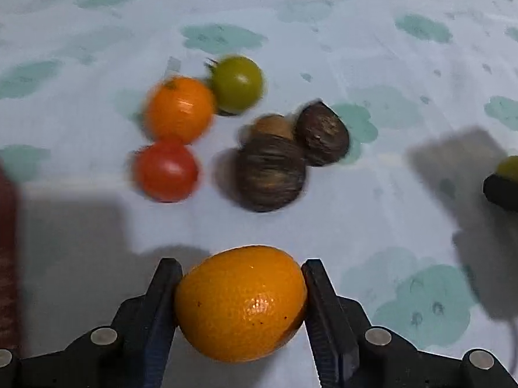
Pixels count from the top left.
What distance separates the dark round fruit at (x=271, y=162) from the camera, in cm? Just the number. 17.3
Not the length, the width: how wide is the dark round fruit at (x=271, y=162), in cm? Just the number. 3.6
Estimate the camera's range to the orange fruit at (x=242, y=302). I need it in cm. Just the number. 9.0
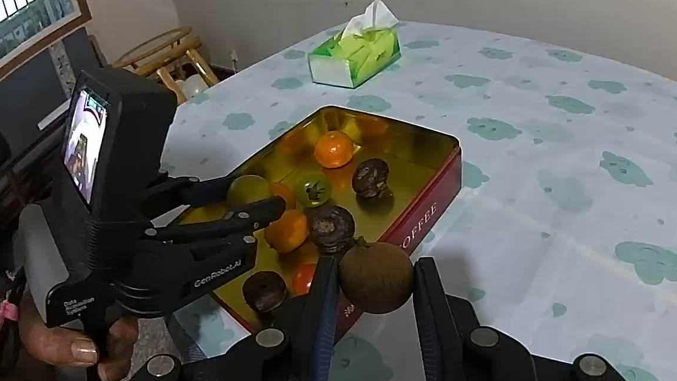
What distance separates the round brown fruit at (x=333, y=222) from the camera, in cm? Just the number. 30.1
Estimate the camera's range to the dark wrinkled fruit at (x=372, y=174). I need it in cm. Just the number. 33.9
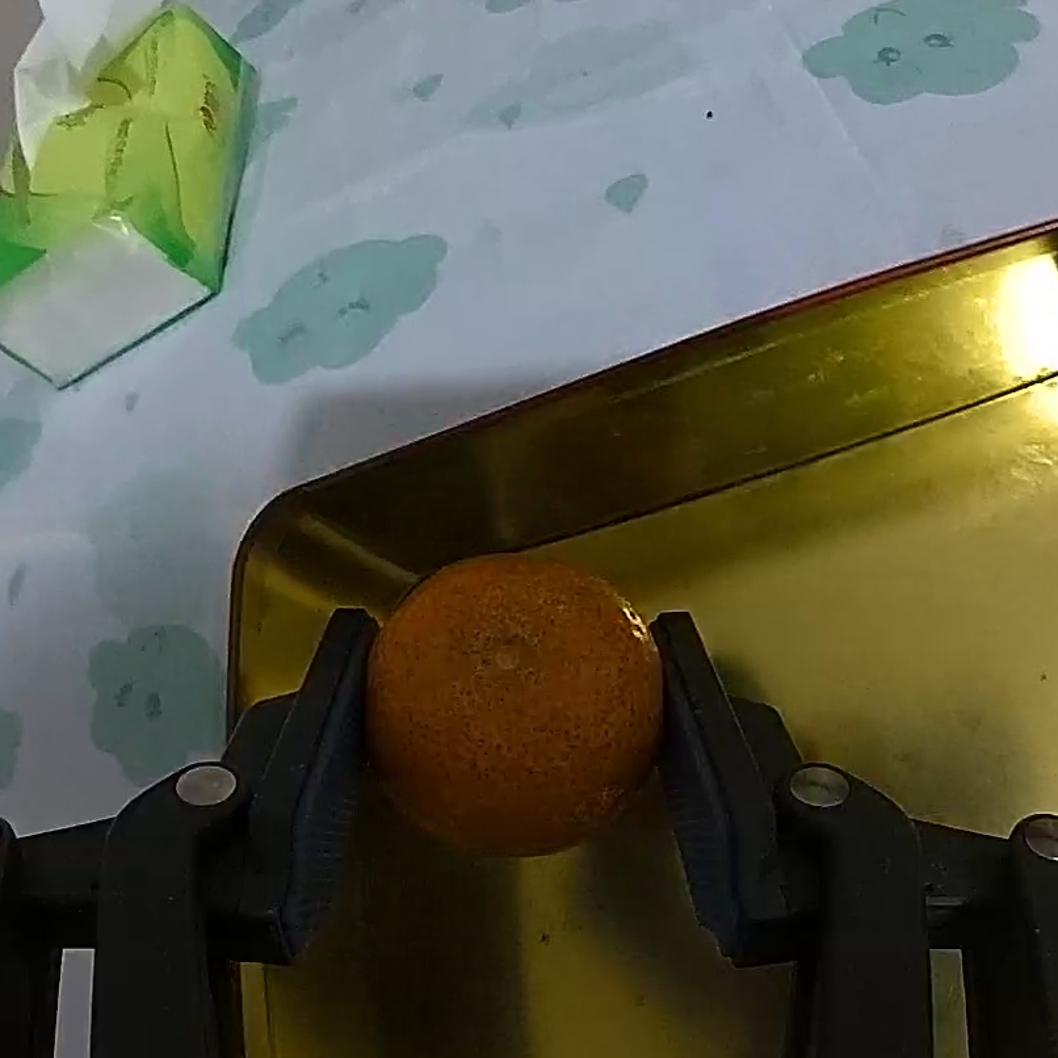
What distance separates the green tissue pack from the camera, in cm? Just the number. 22.8
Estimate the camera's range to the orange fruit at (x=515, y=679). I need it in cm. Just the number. 9.1
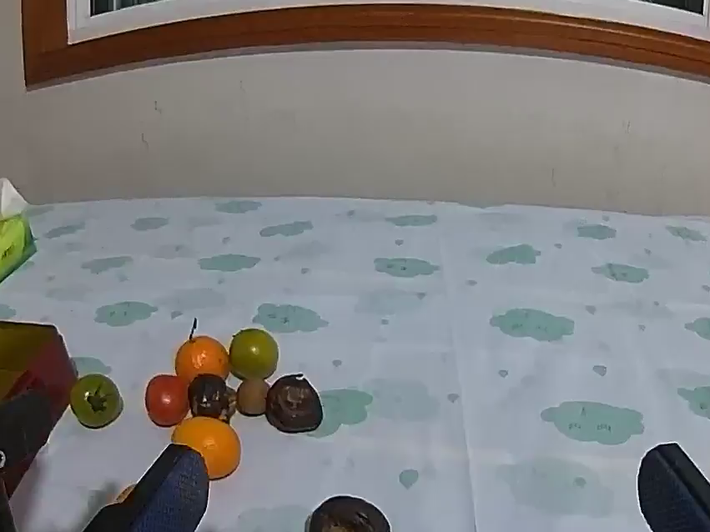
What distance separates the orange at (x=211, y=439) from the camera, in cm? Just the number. 26.2
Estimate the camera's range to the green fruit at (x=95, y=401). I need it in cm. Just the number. 28.2
